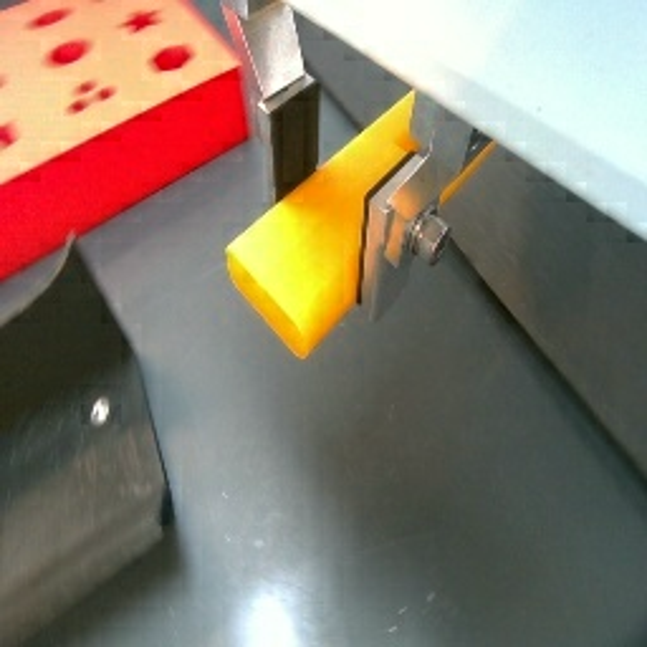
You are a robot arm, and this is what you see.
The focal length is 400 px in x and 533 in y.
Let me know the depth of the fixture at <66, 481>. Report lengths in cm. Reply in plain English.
Along the camera's viewing axis, the fixture at <66, 481> is 20 centimeters out.
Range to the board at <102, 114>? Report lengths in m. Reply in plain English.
The board at <102, 114> is at a depth of 0.28 meters.
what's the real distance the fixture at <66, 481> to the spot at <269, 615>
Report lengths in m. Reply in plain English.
The segment joining the fixture at <66, 481> and the spot at <269, 615> has a length of 0.12 meters.
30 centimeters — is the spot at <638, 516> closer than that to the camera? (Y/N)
Y.
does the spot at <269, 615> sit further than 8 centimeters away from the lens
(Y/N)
Y.
